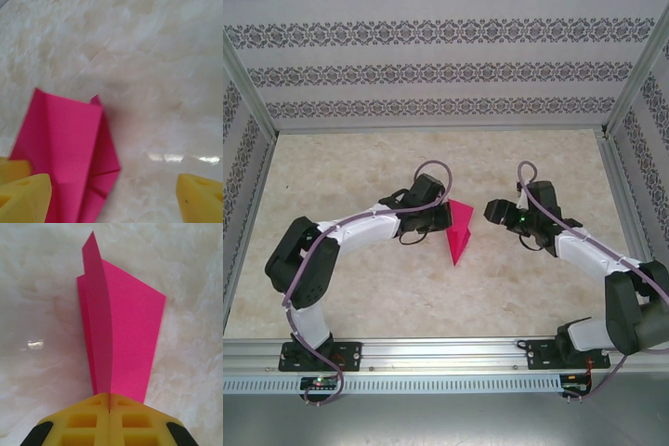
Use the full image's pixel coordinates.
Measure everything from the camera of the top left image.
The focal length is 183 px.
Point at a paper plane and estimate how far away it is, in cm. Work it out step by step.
Position in the image: (64, 148)
Opposite edges: (11, 152), (119, 165)
Apparent span = √((119 − 11)² + (165 − 152)²) = 109 px
Actual span ≈ 11.1 cm
Distance from the camera = focal length × actual span / apparent span = 183 × 11.1 / 109 = 18.6 cm
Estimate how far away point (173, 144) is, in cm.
17.5
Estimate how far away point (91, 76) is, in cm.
25.2
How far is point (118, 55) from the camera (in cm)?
22.9
